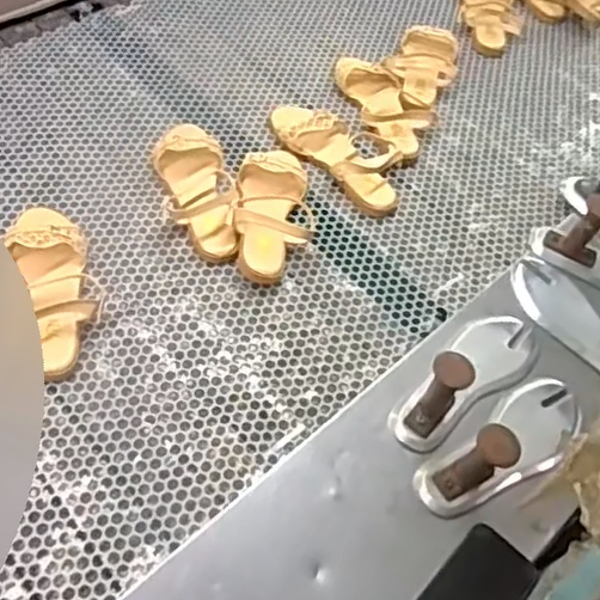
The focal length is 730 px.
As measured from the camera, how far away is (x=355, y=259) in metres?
1.015

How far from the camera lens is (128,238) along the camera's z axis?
96.2 centimetres

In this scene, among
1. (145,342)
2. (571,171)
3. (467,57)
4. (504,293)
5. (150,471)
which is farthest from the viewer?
(467,57)

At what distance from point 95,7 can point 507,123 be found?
2.451ft

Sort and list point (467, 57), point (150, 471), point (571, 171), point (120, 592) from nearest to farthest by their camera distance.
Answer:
point (120, 592), point (150, 471), point (571, 171), point (467, 57)

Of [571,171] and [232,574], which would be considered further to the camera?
[571,171]

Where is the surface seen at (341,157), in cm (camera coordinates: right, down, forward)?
(6.2, -22.0, 110.5)

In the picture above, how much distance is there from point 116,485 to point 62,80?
668mm

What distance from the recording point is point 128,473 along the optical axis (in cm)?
78.5

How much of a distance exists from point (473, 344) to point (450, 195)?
290mm

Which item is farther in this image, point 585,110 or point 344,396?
point 585,110

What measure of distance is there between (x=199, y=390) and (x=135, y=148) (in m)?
0.410

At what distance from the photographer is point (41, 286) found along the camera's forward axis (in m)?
0.866

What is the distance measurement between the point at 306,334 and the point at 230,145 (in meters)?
0.324

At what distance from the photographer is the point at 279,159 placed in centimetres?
104.4

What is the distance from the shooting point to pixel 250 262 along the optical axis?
0.943m

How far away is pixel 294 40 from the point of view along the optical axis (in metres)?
1.316

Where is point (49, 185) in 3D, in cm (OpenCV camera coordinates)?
(-35.5, -16.1, 98.9)

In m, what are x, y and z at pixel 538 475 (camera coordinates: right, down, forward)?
(0.251, 0.183, 0.828)

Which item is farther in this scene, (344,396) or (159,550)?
(344,396)

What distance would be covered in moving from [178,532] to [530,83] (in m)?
1.006

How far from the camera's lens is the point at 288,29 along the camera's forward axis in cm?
132.8

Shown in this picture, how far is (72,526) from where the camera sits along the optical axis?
747 mm
